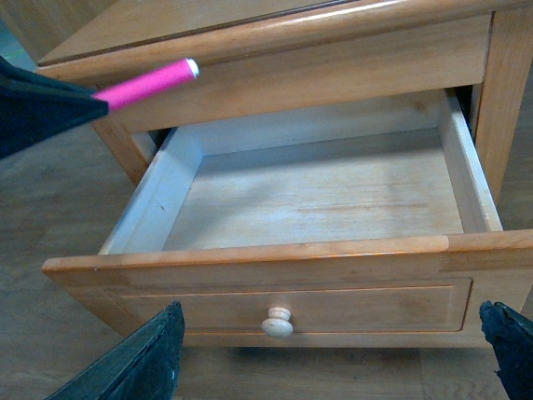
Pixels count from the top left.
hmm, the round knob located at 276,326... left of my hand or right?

Left.

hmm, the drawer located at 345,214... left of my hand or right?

Right.

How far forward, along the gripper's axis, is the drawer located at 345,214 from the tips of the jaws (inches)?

11.3 inches.

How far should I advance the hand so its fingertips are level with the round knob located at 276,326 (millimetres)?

137 millimetres.

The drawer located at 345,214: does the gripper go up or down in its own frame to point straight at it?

Down.

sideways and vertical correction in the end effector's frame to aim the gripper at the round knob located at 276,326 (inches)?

Left by 1.0 inches, down by 5.6 inches.

